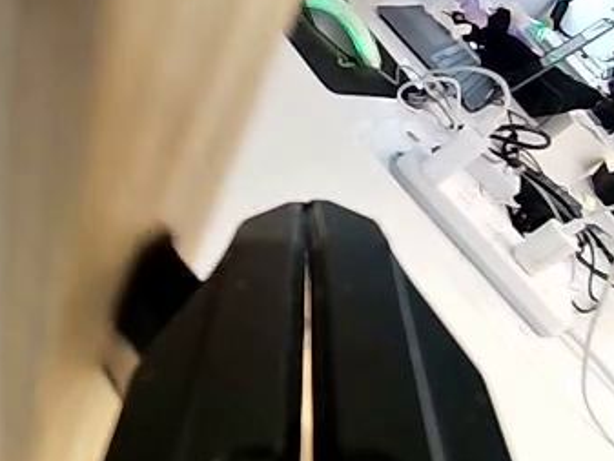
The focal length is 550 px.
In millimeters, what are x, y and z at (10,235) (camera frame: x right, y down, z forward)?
(-37, 1, 68)

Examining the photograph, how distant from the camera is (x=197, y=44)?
0.064 metres

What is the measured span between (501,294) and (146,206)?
15.84 inches

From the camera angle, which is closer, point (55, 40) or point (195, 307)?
point (55, 40)

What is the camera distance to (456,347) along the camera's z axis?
0.223 feet

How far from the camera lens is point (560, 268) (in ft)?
1.716

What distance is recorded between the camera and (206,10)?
6.2cm

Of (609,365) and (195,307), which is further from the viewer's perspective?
(609,365)

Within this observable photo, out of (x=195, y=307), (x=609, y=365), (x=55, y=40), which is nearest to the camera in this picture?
(x=55, y=40)

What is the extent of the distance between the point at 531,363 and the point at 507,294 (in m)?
0.061

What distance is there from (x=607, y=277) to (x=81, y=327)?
0.649 metres

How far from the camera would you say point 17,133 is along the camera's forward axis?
0.197 feet

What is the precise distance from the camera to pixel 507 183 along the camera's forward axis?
0.532m

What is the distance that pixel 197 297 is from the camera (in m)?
0.074

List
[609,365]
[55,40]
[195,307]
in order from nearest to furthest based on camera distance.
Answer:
[55,40], [195,307], [609,365]

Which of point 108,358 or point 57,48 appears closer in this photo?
point 57,48

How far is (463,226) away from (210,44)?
40.3 centimetres

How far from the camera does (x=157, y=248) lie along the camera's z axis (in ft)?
0.261

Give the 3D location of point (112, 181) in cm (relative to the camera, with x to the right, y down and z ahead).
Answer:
(-2.3, -0.6, 6.5)

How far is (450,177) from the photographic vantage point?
0.480 meters

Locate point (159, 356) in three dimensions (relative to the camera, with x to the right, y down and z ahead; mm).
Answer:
(-18, 15, 67)

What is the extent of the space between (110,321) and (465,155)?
425mm
